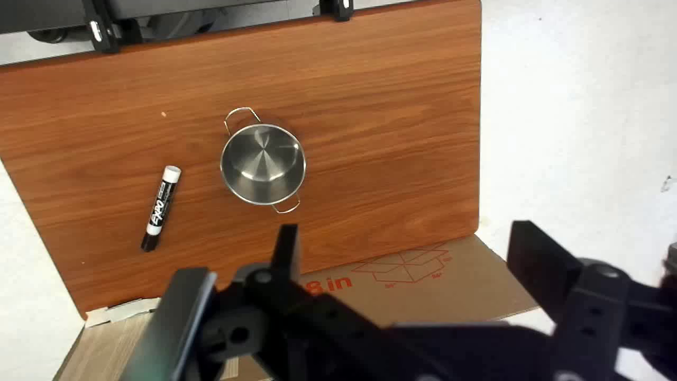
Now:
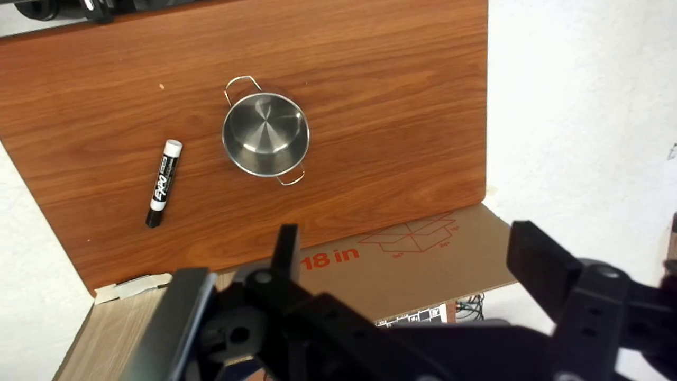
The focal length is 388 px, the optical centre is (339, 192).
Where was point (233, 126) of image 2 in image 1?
[231, 154]
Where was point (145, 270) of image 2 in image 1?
[138, 294]
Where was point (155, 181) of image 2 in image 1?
[153, 205]
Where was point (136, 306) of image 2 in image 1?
[127, 330]
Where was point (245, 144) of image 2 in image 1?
[243, 171]
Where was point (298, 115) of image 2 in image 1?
[295, 146]
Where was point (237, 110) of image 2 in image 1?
[236, 139]
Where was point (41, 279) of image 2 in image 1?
[32, 297]
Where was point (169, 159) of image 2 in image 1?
[167, 184]
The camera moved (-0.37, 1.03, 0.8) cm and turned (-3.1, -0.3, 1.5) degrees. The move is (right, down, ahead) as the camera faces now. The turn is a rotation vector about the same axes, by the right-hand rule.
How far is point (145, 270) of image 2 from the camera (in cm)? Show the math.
In image 1: (138, 294)
Lens distortion: small
Corrected for the turn = (138, 294) rotated by (3.1, 0.3, -1.5) degrees = (146, 277)
Parallax in y = 277 - 270 = 7 px, too small to triangulate
Estimated depth ~ 53.3 cm
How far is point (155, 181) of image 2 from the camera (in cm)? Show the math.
In image 1: (153, 205)
Lens distortion: small
Corrected for the turn = (153, 205) rotated by (3.1, 0.3, -1.5) degrees = (156, 189)
Parallax in y = 189 - 181 = 8 px, too small to triangulate
Estimated depth ~ 47.9 cm
